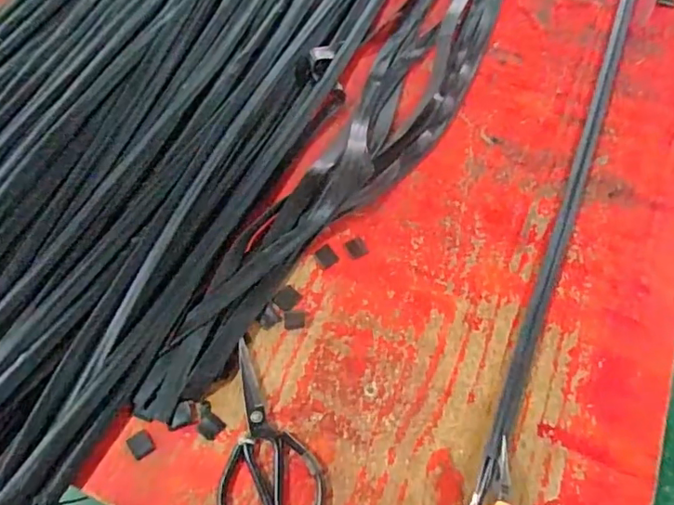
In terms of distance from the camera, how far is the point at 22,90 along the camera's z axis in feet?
2.69

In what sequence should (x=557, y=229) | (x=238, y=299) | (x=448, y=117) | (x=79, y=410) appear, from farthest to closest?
1. (x=448, y=117)
2. (x=557, y=229)
3. (x=238, y=299)
4. (x=79, y=410)

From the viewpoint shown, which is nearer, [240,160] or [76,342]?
[76,342]

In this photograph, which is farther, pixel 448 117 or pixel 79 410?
pixel 448 117

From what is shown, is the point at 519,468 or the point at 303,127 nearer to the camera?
the point at 519,468

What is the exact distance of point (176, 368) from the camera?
0.62m

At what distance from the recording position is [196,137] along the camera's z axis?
756 mm

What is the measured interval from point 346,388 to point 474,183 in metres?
0.35

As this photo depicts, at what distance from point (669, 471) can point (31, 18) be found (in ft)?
5.53

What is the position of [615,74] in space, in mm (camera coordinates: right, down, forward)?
(442, -283, 884)

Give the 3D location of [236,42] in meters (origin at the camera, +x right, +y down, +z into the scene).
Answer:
(-0.160, -0.335, 0.851)

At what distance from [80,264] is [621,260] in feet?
2.27

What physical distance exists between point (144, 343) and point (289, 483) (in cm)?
22.9

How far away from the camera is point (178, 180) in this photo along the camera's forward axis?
71.8 cm

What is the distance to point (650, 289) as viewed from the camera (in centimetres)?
70.5

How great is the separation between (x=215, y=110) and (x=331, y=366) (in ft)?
1.34

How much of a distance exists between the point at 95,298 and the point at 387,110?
500mm

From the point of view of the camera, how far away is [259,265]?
2.277 ft

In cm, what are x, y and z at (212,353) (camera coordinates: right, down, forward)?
(-14.9, 12.0, 63.5)

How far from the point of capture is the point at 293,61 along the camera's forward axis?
833 mm

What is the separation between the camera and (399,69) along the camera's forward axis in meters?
0.87

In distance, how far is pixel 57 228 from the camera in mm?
663

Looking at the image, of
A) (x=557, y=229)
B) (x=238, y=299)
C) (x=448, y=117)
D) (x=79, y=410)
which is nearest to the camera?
(x=79, y=410)
